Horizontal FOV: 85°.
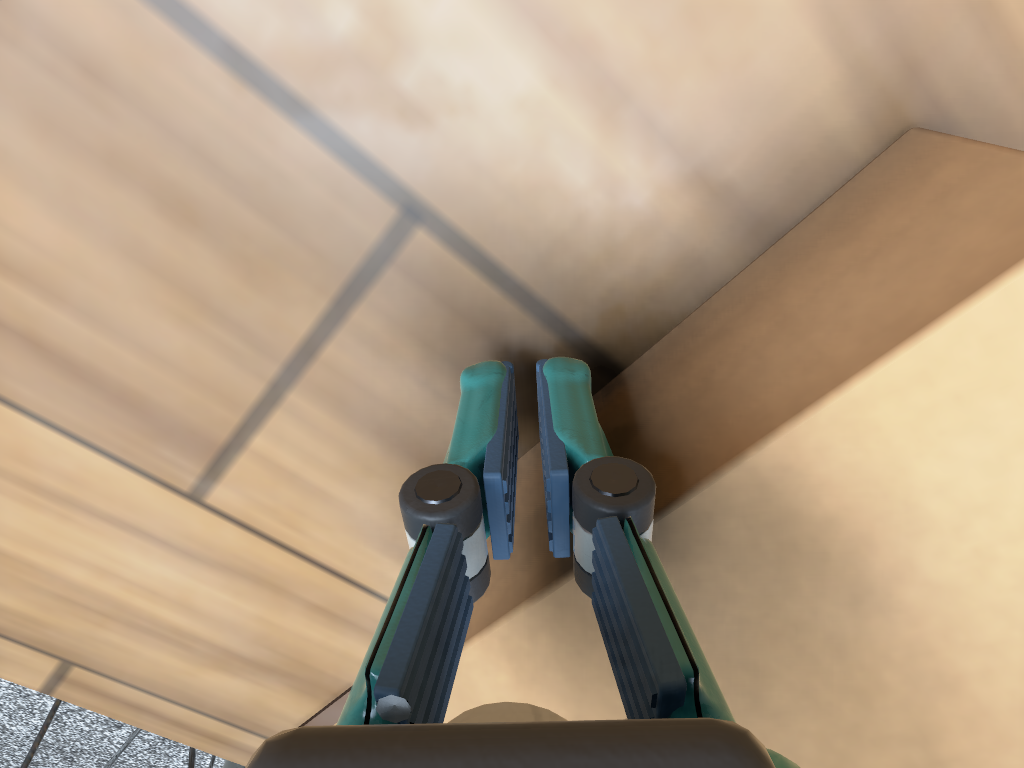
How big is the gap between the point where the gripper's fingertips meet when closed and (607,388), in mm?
35

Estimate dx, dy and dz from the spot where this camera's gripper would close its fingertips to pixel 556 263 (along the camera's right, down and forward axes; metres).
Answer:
(0.008, -0.043, 0.008)

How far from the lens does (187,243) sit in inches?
5.62

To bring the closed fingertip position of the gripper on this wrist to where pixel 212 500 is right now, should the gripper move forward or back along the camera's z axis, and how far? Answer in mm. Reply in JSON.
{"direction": "forward", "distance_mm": 55}

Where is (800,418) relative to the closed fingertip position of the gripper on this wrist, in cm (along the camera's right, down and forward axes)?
(4.8, -0.5, -3.6)

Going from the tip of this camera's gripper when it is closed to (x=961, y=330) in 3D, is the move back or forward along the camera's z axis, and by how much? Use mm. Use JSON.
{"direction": "back", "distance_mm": 47}

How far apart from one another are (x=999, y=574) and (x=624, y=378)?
8.7 centimetres

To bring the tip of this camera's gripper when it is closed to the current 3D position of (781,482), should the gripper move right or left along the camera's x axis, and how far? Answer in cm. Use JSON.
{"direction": "right", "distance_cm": 4.6}

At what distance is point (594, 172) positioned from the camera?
0.132m

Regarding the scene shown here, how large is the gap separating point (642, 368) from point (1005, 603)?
86 mm

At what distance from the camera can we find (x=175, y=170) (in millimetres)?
133

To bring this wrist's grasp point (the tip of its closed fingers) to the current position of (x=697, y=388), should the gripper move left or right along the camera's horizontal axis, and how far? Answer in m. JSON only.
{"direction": "right", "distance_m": 0.039}

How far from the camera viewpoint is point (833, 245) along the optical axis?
0.399ft

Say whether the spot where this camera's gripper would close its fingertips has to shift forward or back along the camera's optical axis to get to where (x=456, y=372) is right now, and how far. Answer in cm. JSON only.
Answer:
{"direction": "forward", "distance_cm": 2.6}

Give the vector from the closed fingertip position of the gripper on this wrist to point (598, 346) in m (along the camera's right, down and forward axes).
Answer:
(0.021, -0.022, 0.021)

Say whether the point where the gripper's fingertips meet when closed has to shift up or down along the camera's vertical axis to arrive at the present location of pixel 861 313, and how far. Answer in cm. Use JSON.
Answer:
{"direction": "up", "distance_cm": 2.5}

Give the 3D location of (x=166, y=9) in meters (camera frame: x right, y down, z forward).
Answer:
(-0.072, -0.078, 0.116)

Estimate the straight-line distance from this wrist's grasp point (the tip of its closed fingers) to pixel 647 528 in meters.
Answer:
0.044

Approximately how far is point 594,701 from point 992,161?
136 millimetres

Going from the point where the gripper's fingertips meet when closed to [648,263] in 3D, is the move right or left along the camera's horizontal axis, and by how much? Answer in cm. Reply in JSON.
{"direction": "right", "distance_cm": 3.1}
